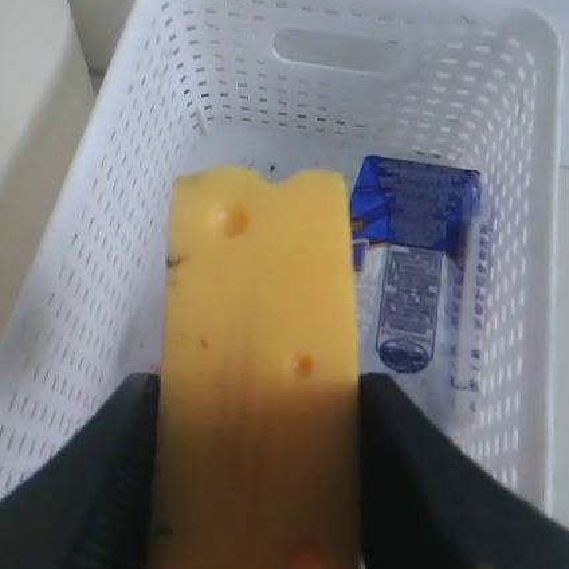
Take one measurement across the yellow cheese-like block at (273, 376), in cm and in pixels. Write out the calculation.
Real size ~ 3.0 cm
Edge pixels: (161, 376), (357, 376)
Size in the image = 357 - 161 = 196 px
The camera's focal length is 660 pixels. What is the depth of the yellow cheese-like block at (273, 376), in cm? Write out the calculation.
Distance = focal length * real size / size in the image = 660 * 3.0 / 196 = 10.1 cm
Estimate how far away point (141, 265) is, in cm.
27.9
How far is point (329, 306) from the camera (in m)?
0.107
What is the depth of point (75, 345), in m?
0.224
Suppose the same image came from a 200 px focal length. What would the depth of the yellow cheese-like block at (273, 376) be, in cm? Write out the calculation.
Distance = focal length * real size / size in the image = 200 * 3.0 / 196 = 3.1 cm
